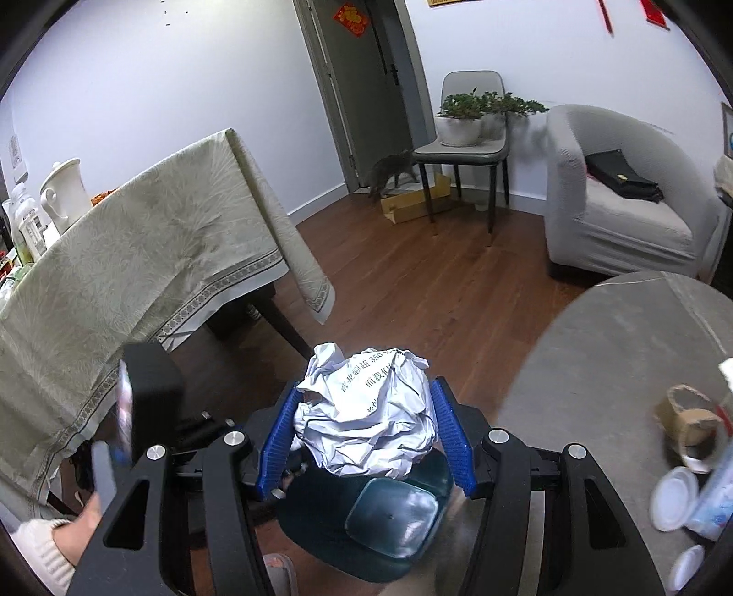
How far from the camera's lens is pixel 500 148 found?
96.3 cm

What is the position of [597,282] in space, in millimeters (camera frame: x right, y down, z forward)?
(931, -109, 850)

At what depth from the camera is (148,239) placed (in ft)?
1.064

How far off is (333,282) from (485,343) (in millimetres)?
708

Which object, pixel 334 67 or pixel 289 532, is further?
pixel 334 67

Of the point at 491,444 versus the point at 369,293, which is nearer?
the point at 491,444

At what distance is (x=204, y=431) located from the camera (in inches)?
7.42

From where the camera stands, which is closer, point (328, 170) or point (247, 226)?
point (247, 226)

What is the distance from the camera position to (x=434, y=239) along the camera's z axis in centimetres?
133.1

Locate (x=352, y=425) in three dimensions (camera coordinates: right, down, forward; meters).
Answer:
(-0.005, 0.040, 0.092)

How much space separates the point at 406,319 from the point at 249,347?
618mm

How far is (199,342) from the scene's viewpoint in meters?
1.153

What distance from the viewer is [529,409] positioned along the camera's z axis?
14.3cm

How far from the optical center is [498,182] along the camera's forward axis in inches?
53.54

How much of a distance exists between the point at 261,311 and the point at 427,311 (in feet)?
1.874

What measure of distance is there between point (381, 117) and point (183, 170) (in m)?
2.315

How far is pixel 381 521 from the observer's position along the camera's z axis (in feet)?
1.614
